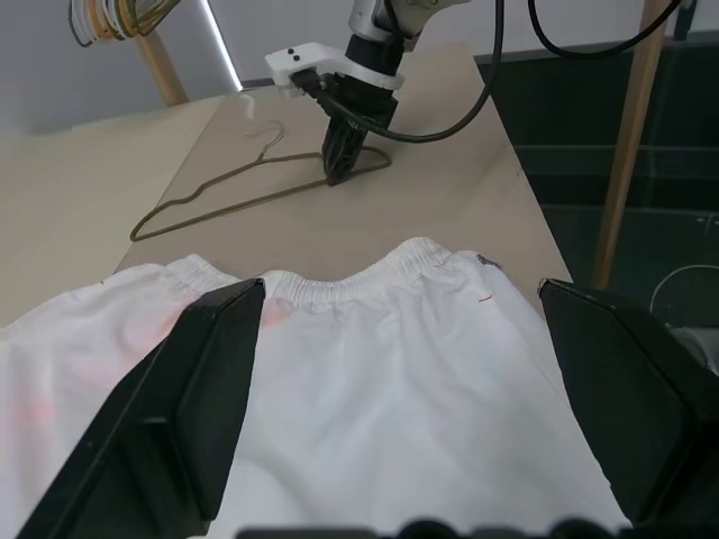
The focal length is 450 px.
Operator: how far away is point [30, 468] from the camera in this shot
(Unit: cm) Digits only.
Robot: 25.2
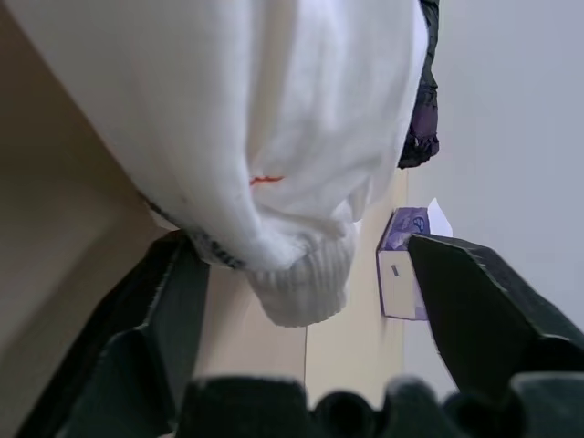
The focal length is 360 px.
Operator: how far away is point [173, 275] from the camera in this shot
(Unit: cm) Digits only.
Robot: 6.9
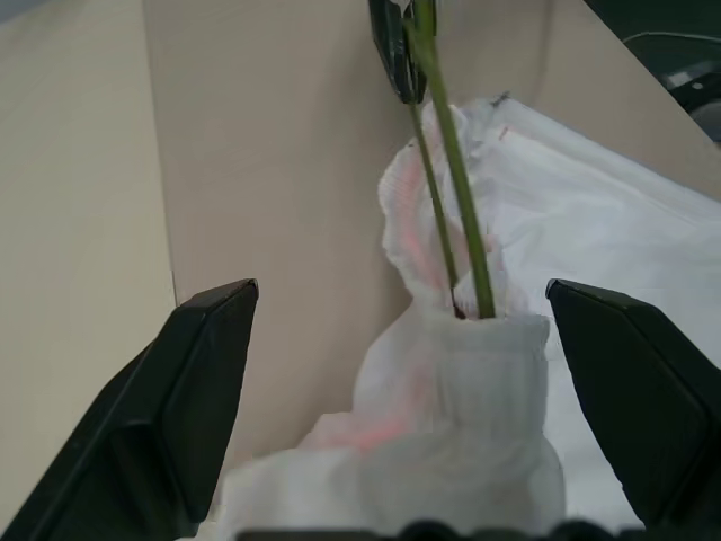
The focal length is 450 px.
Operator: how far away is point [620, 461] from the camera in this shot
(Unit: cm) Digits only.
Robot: 7.7
